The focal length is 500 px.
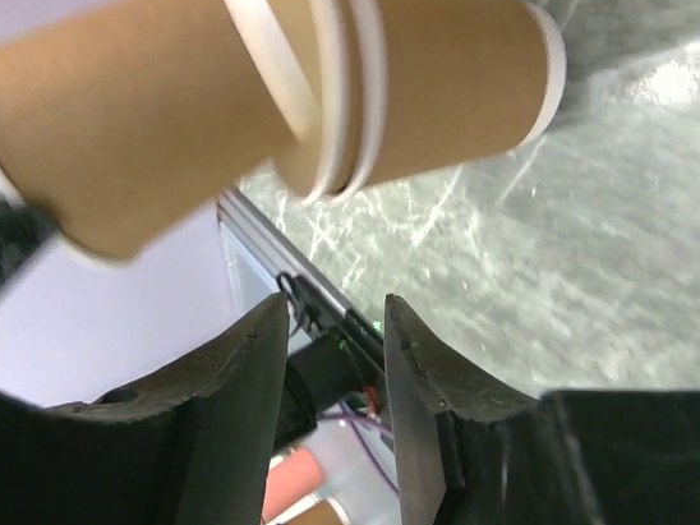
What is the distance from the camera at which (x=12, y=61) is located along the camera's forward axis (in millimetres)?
141

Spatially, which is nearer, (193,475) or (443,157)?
(193,475)

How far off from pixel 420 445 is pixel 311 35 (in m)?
0.119

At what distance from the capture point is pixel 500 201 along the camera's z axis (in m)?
0.265

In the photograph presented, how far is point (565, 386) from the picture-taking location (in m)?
0.281

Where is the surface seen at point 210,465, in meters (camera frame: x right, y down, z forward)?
(-0.021, 0.030, 0.075)

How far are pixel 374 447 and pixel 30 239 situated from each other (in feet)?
1.524

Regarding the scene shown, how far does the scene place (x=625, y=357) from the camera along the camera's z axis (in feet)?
0.788

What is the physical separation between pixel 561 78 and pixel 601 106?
0.020m

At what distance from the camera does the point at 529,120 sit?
20.1 centimetres

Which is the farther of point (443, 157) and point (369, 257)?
point (369, 257)

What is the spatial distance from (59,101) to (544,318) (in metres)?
0.243

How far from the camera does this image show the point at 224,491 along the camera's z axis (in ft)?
0.272

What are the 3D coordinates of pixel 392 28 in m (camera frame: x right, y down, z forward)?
(0.013, -0.070, 0.147)

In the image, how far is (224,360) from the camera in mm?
94

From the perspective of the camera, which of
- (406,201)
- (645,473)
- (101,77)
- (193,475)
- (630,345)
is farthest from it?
(406,201)

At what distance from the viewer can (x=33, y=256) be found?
0.478 feet

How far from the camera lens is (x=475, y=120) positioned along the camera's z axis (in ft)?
0.593

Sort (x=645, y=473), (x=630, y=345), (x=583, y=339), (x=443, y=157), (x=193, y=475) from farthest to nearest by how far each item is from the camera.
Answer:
(x=583, y=339)
(x=630, y=345)
(x=443, y=157)
(x=193, y=475)
(x=645, y=473)

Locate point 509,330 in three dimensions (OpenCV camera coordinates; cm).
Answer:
(9.5, 4.0, 30.1)

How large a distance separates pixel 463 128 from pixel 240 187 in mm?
434

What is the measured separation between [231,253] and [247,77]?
1.846 feet

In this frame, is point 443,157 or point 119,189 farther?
point 443,157
